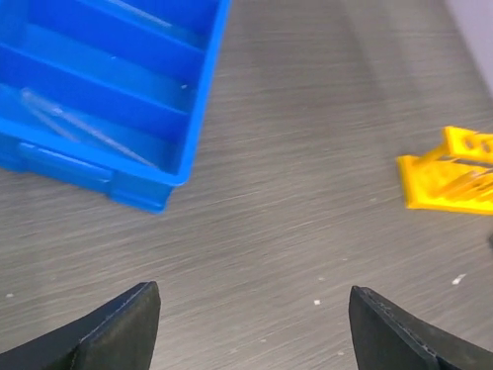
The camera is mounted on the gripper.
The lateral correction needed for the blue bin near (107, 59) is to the left.
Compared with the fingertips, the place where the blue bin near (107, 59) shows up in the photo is higher.
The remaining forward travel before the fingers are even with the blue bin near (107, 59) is 14.6 inches.
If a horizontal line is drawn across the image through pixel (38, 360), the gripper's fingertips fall above it.
